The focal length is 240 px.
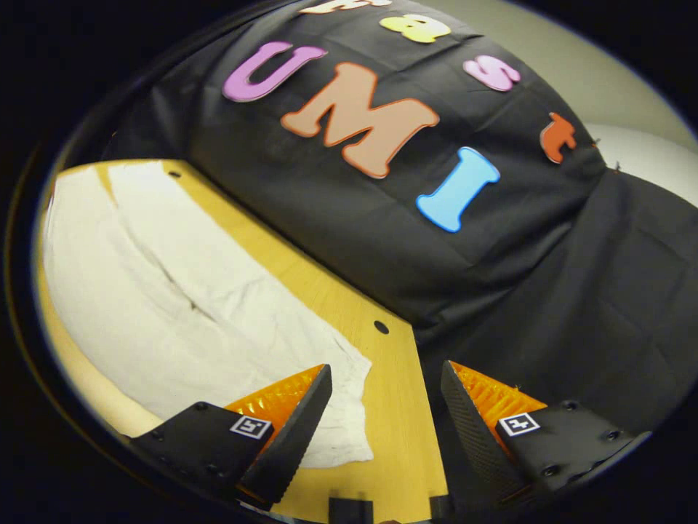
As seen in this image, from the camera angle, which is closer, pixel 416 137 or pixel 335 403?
pixel 335 403

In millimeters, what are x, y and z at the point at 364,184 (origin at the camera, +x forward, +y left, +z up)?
(617, -38, 245)

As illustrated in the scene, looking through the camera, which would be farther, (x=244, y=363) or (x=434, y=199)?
(x=434, y=199)

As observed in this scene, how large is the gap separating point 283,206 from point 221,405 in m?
0.59

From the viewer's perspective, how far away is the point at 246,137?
55.8cm

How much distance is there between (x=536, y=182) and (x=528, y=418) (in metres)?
0.87

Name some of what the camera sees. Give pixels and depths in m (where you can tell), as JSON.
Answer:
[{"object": "trousers", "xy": [161, 314]}, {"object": "black booth cloth", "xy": [502, 291], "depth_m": 0.743}, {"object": "table", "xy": [392, 422], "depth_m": 0.328}]

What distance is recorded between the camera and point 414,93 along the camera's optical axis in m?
0.48

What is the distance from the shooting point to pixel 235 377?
0.26m

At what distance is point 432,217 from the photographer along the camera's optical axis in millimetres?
645

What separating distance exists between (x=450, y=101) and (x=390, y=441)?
0.94 meters

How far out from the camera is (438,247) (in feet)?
2.19

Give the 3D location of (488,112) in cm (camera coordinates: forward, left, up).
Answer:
(48.1, -40.2, 54.1)

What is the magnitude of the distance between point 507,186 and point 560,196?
293 mm

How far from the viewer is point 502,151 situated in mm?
540

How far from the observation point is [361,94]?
1.591 ft

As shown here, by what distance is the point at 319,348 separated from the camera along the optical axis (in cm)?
43.2
